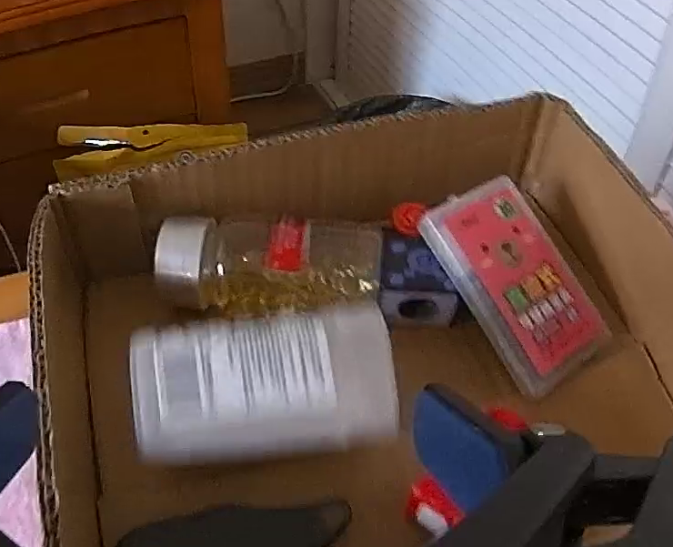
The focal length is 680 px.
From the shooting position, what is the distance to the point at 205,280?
0.27 m

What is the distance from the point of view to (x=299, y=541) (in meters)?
0.21

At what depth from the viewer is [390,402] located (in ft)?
0.74

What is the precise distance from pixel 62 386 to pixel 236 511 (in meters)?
0.07

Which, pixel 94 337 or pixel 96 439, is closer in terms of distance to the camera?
pixel 96 439

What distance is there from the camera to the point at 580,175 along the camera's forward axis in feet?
1.01

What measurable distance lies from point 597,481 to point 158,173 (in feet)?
0.74

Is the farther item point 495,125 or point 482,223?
point 495,125

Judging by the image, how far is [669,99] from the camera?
1.796 feet

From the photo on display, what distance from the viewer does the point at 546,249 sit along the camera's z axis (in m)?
0.29

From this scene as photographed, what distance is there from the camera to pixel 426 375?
0.923 ft

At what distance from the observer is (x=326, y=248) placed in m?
0.27

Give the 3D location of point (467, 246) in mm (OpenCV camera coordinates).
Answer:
(53, -11, 273)

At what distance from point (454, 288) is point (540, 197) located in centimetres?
10.4

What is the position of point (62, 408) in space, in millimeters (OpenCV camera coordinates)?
(-91, 47, 213)

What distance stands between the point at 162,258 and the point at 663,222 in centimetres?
20.9

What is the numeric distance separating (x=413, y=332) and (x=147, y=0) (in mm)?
580

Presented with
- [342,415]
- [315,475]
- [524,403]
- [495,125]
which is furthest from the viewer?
[495,125]

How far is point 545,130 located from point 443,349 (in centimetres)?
12.4

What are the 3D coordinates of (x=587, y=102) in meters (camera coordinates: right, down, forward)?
(0.287, -0.184, 0.707)

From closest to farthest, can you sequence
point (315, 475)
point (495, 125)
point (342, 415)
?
1. point (342, 415)
2. point (315, 475)
3. point (495, 125)

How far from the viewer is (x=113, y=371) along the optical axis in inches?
10.72
